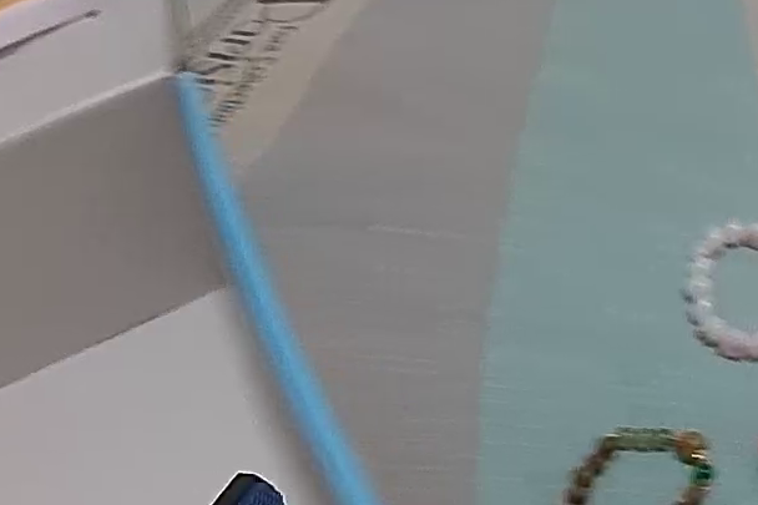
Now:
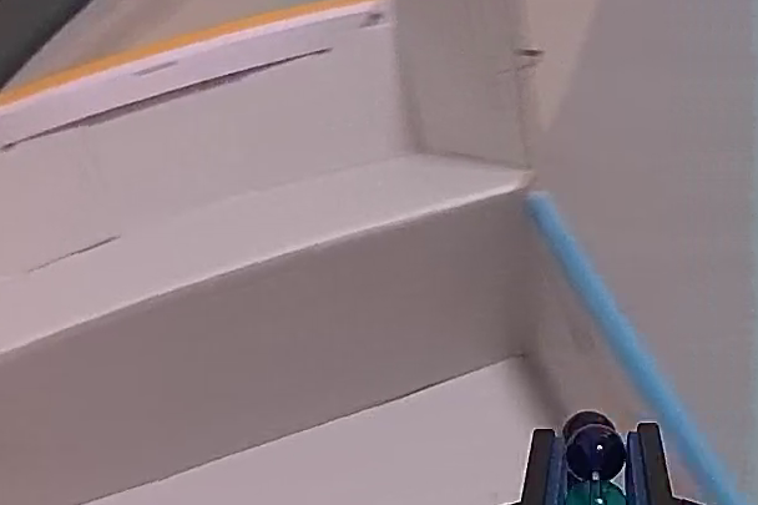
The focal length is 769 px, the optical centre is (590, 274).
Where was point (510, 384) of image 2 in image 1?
[227, 313]
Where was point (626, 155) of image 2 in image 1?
[396, 76]
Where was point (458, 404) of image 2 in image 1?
[172, 332]
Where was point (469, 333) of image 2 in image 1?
[169, 250]
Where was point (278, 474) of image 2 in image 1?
[5, 416]
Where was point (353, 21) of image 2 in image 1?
out of view
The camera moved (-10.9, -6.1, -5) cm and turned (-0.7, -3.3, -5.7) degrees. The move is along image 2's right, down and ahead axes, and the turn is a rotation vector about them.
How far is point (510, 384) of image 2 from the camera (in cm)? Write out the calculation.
In image 1: (227, 313)
Lens distortion: too large to triangulate
Depth by eye: about 38.8 cm
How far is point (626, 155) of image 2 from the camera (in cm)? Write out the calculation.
In image 1: (396, 76)
Lens distortion: too large to triangulate
Depth by eye: about 52.7 cm
